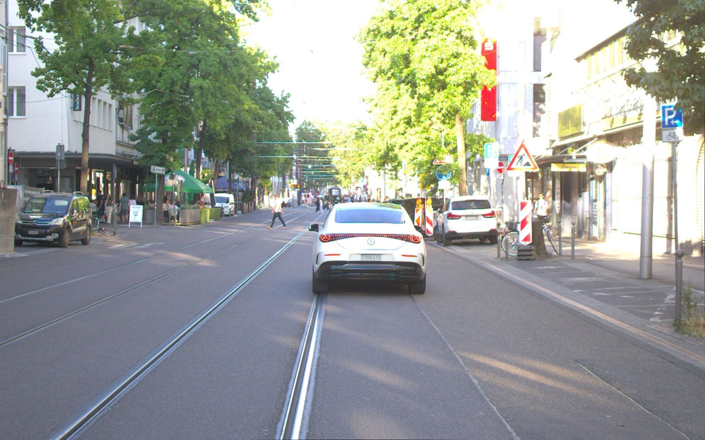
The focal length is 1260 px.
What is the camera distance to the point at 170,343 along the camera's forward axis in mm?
13008

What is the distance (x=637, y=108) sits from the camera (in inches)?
1478

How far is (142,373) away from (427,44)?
40.8 meters

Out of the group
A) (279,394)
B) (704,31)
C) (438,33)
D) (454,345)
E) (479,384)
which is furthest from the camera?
(438,33)

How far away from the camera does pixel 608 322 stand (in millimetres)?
16325

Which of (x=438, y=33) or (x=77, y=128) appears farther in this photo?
(x=77, y=128)

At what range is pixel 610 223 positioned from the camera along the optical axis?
43678 millimetres

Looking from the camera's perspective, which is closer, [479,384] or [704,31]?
[479,384]

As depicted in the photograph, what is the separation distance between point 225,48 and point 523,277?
149 feet

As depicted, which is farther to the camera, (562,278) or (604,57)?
(604,57)

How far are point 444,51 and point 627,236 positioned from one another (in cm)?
1193

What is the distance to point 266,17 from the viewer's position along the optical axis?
71.1 metres

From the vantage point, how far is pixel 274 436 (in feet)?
26.7

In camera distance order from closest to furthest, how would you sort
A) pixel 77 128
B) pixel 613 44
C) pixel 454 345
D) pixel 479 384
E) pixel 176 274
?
pixel 479 384 < pixel 454 345 < pixel 176 274 < pixel 613 44 < pixel 77 128

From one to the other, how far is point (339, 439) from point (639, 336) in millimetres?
7699

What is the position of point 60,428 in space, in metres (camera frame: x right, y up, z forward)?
(-1.90, -1.39, 8.25)

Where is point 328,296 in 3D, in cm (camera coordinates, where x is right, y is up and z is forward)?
(-34, -126, 1950)

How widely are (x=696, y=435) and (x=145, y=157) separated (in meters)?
65.9

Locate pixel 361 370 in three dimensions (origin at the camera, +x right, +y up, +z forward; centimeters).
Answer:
(10, -138, 1129)

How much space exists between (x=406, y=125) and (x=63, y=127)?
18.9 m

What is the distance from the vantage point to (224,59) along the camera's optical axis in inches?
2596

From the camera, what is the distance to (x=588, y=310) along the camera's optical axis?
714 inches

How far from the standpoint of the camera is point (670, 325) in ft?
52.0
